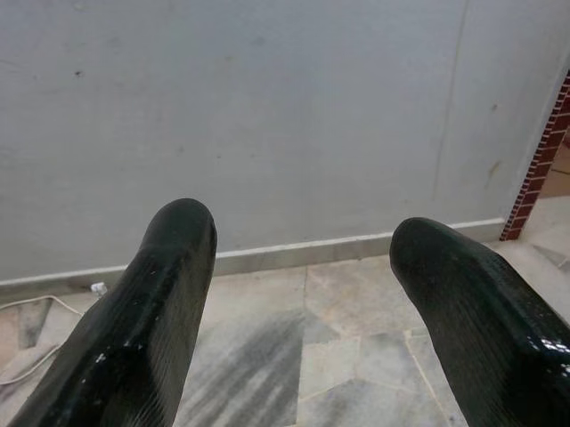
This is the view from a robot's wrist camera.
line length the surface at [555, 316] to the surface at [448, 176] = 107.5 cm
distance from camera to the surface at [264, 339] = 95.8 cm
depth difference (the surface at [424, 92] farther than the surface at [555, 316]) = 82.5 cm
